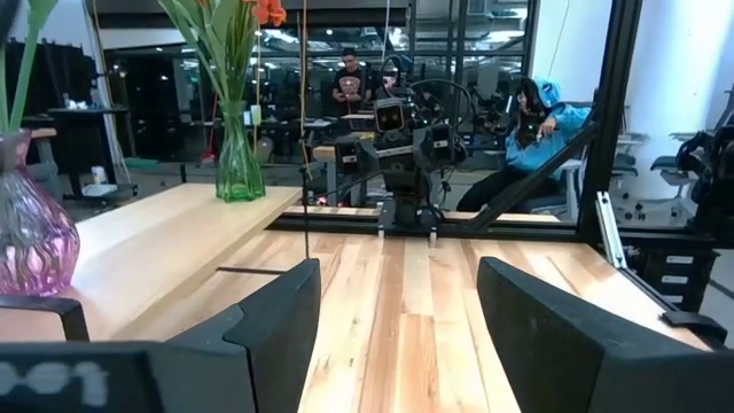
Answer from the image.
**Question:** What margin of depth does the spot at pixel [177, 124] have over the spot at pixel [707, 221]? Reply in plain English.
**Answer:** Close to 4.18 metres.

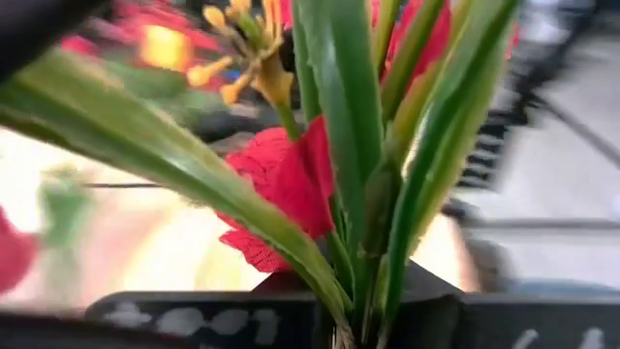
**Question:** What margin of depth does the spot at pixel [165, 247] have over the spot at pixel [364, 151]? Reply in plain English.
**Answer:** Close to 0.46 metres.

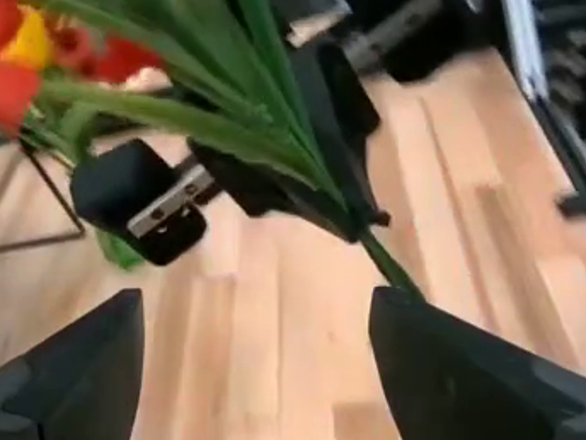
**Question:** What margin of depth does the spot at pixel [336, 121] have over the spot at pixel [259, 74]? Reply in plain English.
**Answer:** Close to 0.04 metres.

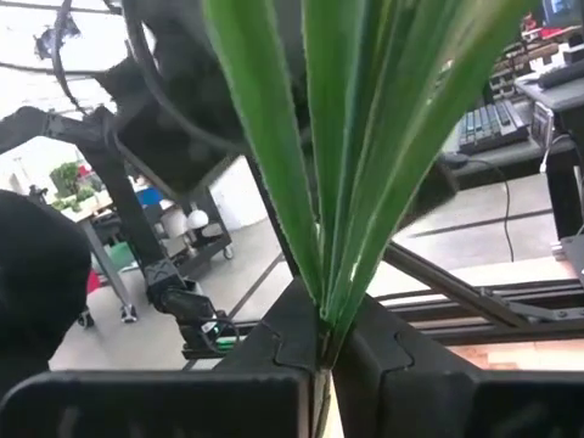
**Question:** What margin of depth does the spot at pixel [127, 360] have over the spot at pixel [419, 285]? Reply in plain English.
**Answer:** Close to 2.05 metres.

